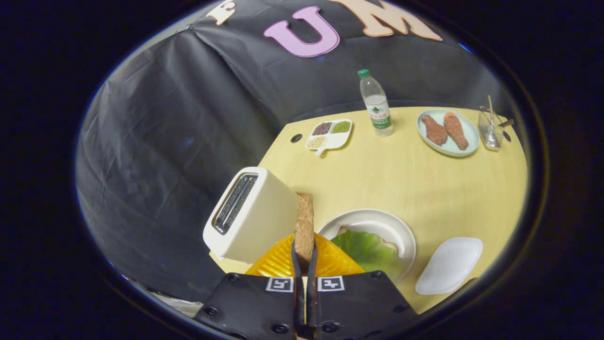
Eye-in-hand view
Between the bread slice at (304, 222) and the toaster at (252, 215), the greater distance from the camera belongs to the toaster.
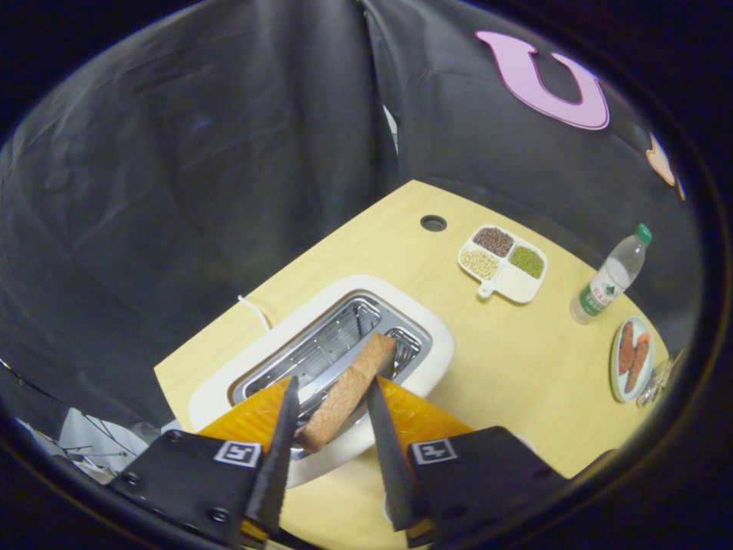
Between pixel (522, 425) and pixel (496, 284), the greater distance from the camera belongs to pixel (496, 284).
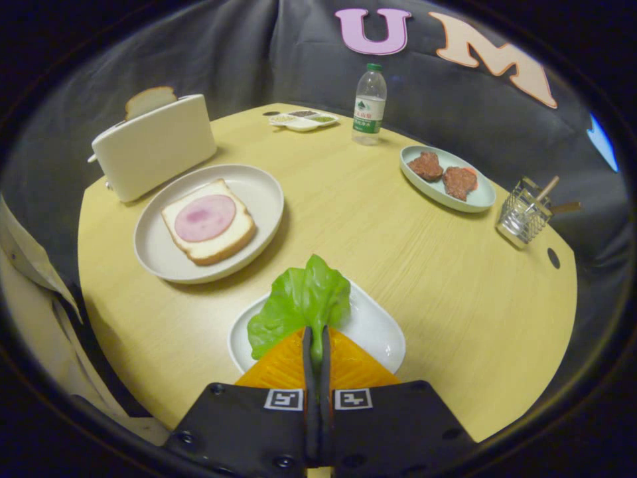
Between the ham-topped bread at (208, 222) and the white tray at (377, 328), the greater distance from the camera belongs to the ham-topped bread.
